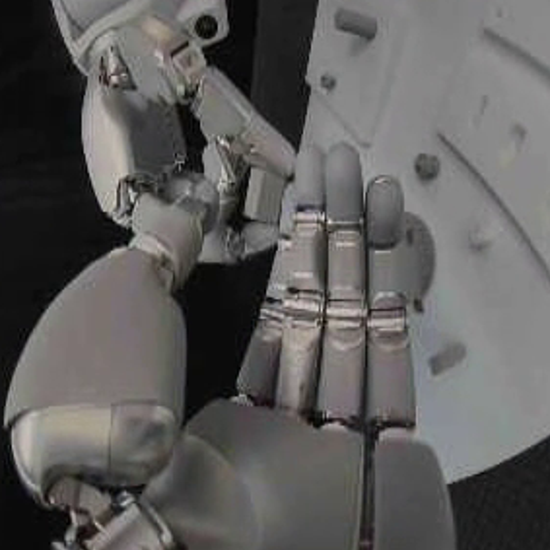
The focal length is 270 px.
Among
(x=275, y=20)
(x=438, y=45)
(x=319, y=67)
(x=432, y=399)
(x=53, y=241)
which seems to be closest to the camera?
(x=438, y=45)

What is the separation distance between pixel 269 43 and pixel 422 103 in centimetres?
42.4

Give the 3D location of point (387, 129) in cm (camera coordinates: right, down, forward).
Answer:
(10.1, -9.8, 20.9)

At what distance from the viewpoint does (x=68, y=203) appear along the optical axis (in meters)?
0.879

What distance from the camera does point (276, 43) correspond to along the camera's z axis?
0.429m

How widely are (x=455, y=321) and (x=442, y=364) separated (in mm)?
26

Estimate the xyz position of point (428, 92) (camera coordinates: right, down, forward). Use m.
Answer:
(0.115, -0.101, 0.159)

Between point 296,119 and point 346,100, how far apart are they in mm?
181

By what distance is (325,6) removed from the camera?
23.8 cm

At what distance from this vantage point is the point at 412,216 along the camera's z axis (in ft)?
0.638

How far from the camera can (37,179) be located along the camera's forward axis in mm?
918

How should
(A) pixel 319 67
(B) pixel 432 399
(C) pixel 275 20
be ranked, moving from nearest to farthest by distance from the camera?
1. (B) pixel 432 399
2. (A) pixel 319 67
3. (C) pixel 275 20

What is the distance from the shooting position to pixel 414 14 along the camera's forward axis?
149mm

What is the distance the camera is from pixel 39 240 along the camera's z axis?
2.406ft

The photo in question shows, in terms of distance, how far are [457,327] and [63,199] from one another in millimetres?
1298

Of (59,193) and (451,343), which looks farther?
(59,193)

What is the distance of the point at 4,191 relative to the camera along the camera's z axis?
32.29 inches

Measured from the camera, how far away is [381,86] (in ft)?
0.643

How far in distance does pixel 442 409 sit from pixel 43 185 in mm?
1478

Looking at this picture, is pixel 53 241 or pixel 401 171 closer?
pixel 401 171

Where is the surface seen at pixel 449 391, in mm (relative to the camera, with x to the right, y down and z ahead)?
(133, 70, 172)

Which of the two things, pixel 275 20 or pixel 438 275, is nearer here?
pixel 438 275

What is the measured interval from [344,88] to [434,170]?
0.125 meters
